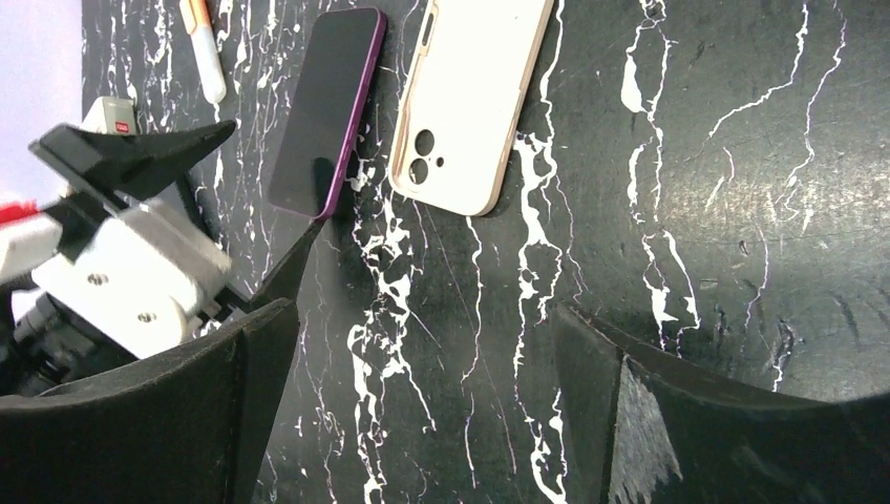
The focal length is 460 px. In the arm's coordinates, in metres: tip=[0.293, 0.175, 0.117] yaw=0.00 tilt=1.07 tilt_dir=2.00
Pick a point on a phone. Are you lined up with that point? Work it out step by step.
Phone: pixel (329, 97)
Spot straight below the gripper: (552, 298)
Gap right in the picture ≈ -0.155 m
Gap up in the picture ≈ 0.138 m
Picture right, in the arm's axes = (cos(yaw), sin(yaw)) = (cos(0.00), sin(0.00)) = (1.000, 0.000)
Picture up, in the arm's axes = (-sin(yaw), cos(yaw)) = (0.000, 1.000)
Move = gap right × picture right + gap up × picture up = -0.155 × (1.000, 0.000) + 0.138 × (0.000, 1.000) = (-0.155, 0.138) m
Goal = tip + move = (0.293, 0.175) + (-0.155, 0.138) = (0.138, 0.313) m
Length of the move = √((-0.155)² + 0.138²) = 0.208 m
Lined up (within 0.02 m)? 0.208 ≥ 0.02, so no
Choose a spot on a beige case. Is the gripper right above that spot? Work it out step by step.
Beige case: pixel (480, 37)
Spot straight below the gripper: (552, 298)
Gap right in the picture ≈ -0.035 m
Gap up in the picture ≈ 0.144 m
Picture right, in the arm's axes = (cos(yaw), sin(yaw)) = (cos(0.00), sin(0.00)) = (1.000, 0.000)
Picture up, in the arm's axes = (-sin(yaw), cos(yaw)) = (0.000, 1.000)
Move = gap right × picture right + gap up × picture up = -0.035 × (1.000, 0.000) + 0.144 × (0.000, 1.000) = (-0.035, 0.144) m
Goal = tip + move = (0.293, 0.175) + (-0.035, 0.144) = (0.258, 0.319) m
Length of the move = √((-0.035)² + 0.144²) = 0.148 m
Lined up (within 0.02 m)? 0.148 ≥ 0.02, so no
